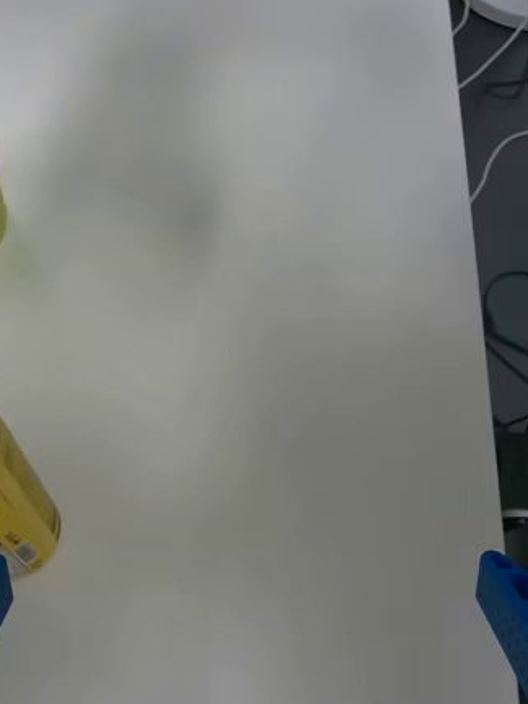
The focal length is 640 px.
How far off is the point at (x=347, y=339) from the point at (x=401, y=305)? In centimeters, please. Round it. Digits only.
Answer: 6
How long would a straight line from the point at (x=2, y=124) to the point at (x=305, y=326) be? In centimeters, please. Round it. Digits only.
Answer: 40
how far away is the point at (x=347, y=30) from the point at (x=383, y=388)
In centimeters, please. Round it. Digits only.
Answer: 52
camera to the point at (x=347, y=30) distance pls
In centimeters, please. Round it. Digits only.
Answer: 82
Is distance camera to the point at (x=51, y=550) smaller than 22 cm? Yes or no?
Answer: No.
